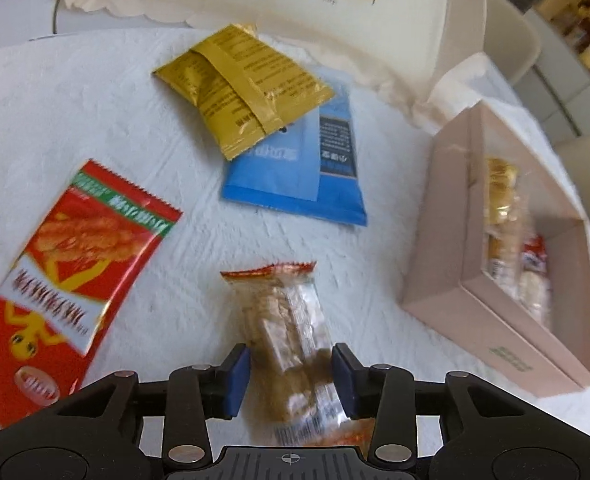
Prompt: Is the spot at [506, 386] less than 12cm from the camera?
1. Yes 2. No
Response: 2

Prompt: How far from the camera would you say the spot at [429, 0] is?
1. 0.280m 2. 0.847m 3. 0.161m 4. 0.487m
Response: 1

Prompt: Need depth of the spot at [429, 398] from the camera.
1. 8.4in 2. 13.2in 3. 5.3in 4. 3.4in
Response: 4

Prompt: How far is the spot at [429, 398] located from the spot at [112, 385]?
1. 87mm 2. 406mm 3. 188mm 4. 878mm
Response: 1

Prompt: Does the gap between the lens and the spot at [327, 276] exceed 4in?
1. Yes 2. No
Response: 1

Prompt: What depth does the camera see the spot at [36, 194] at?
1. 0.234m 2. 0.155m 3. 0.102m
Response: 2

